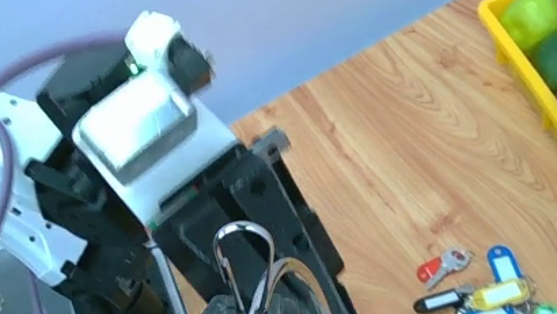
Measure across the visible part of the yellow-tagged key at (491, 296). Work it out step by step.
Physical span ~ 5.6 cm
Opposite edges: (467, 302), (532, 288)
Apparent span = sqrt((532 - 467)**2 + (302 - 288)**2) = 66 px
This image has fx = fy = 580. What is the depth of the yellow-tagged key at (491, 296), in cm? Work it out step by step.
Depth = focal length * physical span / apparent span = 580 * 5.6 / 66 = 49.2 cm
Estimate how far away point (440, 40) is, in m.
0.764
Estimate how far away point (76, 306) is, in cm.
54.4
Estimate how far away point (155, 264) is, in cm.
69.1
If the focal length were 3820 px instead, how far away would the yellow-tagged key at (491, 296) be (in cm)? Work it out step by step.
Depth = focal length * physical span / apparent span = 3820 * 5.6 / 66 = 324.1 cm
